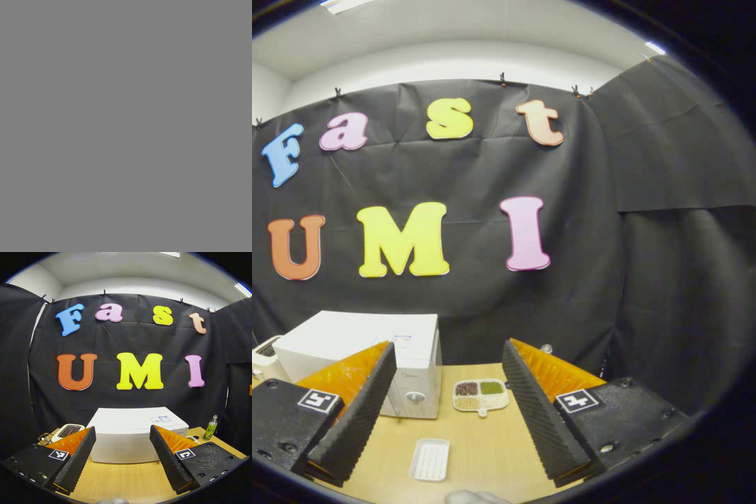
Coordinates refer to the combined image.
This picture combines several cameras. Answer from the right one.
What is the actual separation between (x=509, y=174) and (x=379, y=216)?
0.542 metres

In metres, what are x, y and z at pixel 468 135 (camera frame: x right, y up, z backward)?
(-0.113, 0.547, -0.809)

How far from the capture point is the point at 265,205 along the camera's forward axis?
1.807 feet

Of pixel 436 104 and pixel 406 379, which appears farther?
pixel 436 104

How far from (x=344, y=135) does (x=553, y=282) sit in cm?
111.9

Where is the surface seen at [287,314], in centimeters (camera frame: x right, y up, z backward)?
(-94.5, -33.1, -61.4)

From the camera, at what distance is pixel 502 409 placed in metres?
0.477

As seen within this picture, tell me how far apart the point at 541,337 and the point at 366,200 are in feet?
3.149

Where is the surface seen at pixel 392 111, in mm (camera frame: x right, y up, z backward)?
(-428, 725, -717)

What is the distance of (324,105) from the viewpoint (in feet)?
1.907

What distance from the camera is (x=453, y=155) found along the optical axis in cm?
80.0

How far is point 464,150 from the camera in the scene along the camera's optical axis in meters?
0.808

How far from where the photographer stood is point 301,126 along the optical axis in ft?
1.831

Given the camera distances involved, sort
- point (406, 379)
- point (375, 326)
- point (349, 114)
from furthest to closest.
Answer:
point (349, 114), point (375, 326), point (406, 379)

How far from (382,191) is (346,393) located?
0.858 m

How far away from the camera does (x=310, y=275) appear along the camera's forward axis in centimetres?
65.0

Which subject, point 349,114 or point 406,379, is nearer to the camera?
point 406,379

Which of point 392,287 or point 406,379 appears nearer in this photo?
point 406,379

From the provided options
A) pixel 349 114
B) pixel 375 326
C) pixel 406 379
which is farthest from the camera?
pixel 349 114

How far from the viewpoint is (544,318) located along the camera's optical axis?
888 mm

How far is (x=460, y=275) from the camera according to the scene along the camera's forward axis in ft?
2.680

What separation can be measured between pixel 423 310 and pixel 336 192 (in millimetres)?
652

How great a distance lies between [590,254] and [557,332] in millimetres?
395
